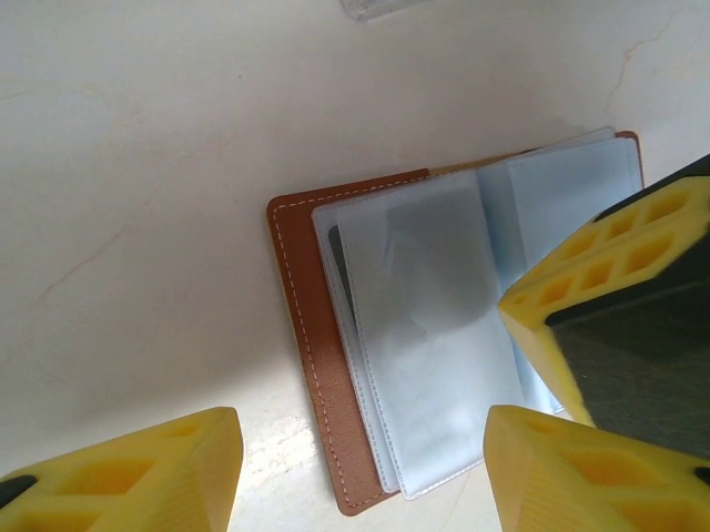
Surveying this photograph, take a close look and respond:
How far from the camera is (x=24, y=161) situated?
0.112 m

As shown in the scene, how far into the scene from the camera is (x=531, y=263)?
16.6 cm

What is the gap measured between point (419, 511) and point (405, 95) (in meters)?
0.147

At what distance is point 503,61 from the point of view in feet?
0.540

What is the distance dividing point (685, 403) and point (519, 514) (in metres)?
0.041

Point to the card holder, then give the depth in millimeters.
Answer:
[422,333], 150 millimeters

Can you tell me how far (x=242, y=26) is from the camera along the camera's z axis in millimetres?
130

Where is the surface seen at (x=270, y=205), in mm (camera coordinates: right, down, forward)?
(-26, -18, 135)

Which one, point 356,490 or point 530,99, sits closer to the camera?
point 356,490

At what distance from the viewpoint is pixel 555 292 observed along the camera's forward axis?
11.1cm

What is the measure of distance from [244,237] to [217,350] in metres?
0.035

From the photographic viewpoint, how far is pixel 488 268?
160mm

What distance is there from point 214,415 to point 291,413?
0.189 feet

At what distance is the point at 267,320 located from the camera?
0.447 ft

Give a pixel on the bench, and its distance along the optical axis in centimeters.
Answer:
(144, 165), 12.2 centimeters

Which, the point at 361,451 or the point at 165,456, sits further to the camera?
the point at 361,451

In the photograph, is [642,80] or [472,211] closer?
[472,211]

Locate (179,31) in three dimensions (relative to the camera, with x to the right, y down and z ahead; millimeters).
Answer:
(-51, -67, 124)

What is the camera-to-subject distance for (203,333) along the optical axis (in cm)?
13.0
